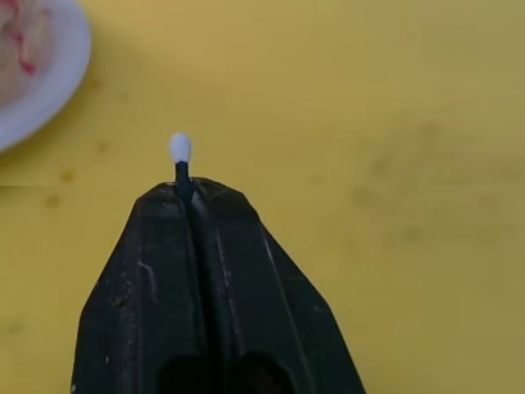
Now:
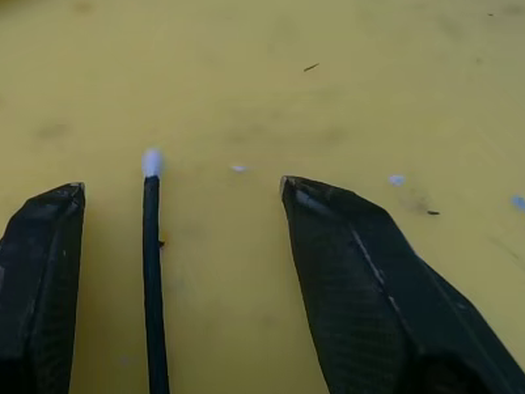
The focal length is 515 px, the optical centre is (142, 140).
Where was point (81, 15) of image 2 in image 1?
[66, 184]
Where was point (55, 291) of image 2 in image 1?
on the gripper
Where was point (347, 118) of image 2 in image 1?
hidden
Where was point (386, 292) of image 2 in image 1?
on the gripper
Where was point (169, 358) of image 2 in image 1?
out of view
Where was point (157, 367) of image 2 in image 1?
out of view
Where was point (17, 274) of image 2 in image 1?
on the gripper
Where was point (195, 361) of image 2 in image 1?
out of view
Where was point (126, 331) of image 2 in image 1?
out of view
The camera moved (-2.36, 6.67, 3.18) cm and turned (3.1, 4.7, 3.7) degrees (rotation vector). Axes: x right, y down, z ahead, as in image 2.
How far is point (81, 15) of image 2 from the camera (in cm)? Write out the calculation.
Same point in image 1: (66, 184)
Lens distortion: small
Corrected for the turn = (66, 184) rotated by (-3.1, -4.7, -3.7) degrees = (26, 219)
Shift in y = 219 - 15 = 204 px
Pixels from centre = 219 - 140 = 79 px
Depth = (focal length * move down - pixels from centre * move ahead) / shift = (515 * 6.67 - 79 * 3.18) / 204 = (3435.05 - 251.22) / 204 = 3183.83 / 204 = 15.6 cm
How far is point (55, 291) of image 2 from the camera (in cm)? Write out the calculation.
Same point in image 1: it moves with the camera, so can't triangulate
Depth: about 7.1 cm
